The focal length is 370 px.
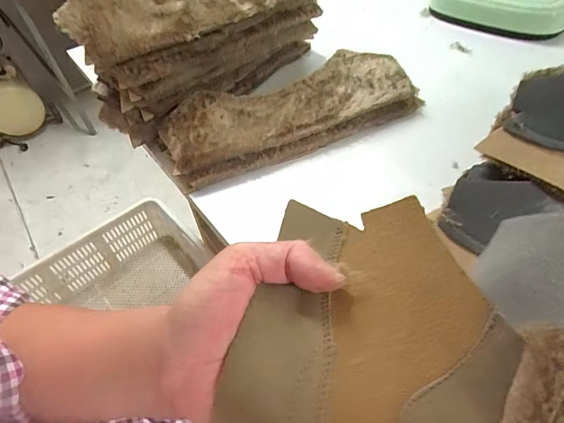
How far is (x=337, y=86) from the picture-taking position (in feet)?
1.719

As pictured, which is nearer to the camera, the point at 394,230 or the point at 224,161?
the point at 394,230

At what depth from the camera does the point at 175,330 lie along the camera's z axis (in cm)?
18.0

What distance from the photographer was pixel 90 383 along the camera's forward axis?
0.213 metres

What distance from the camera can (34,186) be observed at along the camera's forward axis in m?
1.558

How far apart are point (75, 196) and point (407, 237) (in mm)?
1577

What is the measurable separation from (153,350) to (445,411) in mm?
135

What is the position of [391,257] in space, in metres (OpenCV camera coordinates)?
(0.054, 0.023, 0.185)

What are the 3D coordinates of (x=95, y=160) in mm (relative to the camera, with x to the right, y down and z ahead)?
(-824, -223, 1650)

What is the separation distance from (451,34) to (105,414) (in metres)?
0.752

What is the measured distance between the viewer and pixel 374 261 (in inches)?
7.40

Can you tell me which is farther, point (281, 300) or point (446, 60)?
point (446, 60)

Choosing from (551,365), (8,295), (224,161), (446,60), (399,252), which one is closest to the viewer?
(551,365)

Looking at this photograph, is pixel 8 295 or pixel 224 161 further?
pixel 224 161

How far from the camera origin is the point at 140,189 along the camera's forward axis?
1.493 metres

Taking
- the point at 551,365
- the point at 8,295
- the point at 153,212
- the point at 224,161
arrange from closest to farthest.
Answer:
the point at 551,365 → the point at 8,295 → the point at 224,161 → the point at 153,212

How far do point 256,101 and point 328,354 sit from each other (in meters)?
0.414

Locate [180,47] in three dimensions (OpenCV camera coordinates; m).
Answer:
(-0.128, -0.206, 0.471)

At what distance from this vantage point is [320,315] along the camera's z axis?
0.590 feet

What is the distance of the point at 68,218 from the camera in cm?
146.3

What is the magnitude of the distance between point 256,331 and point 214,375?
0.029 meters

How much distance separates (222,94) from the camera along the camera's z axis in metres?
0.514

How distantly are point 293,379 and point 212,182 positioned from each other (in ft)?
1.067
